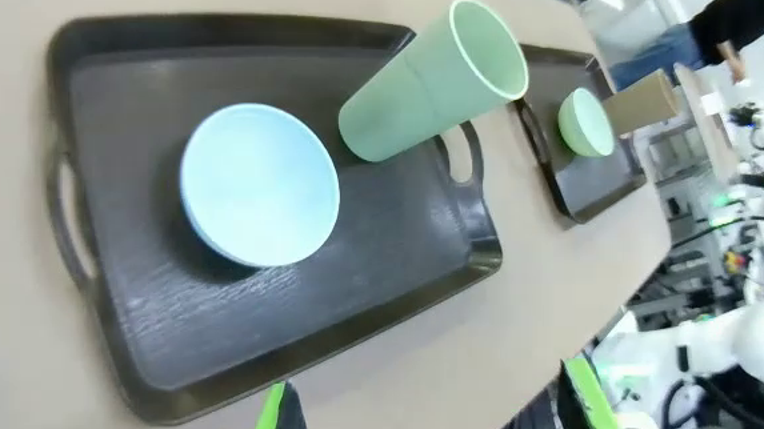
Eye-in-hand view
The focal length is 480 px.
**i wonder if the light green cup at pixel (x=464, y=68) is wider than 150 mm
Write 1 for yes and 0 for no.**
0

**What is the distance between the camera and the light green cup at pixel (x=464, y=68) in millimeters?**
330 mm

